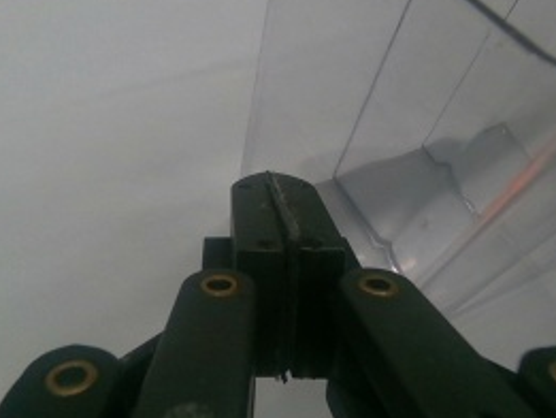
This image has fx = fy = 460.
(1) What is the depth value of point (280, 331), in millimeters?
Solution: Approx. 82 millimeters
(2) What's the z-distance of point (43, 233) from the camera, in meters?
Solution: Approx. 0.140 meters
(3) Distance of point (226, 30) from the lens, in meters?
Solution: Approx. 0.217 meters
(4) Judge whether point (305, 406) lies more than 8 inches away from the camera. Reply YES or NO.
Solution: NO
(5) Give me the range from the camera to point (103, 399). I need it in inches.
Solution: Approx. 2.1 inches
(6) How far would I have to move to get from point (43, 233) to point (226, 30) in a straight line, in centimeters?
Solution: Approx. 13.0 centimeters
